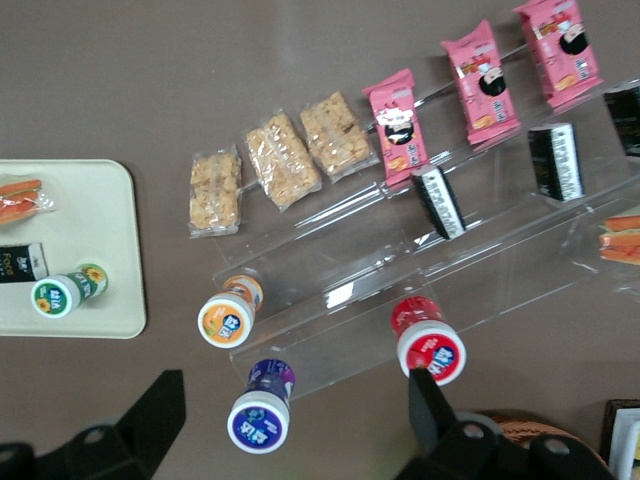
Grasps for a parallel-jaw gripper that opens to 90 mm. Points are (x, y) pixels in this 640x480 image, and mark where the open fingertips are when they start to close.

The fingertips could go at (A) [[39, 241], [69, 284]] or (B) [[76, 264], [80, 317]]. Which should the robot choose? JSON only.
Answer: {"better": "B", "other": "finger_hits_object"}

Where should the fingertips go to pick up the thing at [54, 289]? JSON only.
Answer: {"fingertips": [[52, 267], [81, 315]]}

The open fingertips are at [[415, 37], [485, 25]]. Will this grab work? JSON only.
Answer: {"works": false, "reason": "slips"}

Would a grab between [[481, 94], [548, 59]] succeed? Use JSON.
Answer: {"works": false, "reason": "finger_hits_object"}

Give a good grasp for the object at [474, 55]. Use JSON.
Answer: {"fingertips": [[440, 107], [510, 76]]}

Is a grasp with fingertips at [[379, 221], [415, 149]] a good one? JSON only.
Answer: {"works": false, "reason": "slips"}

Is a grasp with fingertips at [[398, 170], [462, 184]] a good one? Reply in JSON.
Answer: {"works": true}

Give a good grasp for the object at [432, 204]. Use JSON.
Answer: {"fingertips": [[413, 210], [457, 190]]}

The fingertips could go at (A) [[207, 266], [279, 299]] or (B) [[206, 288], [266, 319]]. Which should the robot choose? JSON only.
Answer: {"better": "B", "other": "slips"}

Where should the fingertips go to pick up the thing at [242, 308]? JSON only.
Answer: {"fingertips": [[203, 291], [260, 331]]}

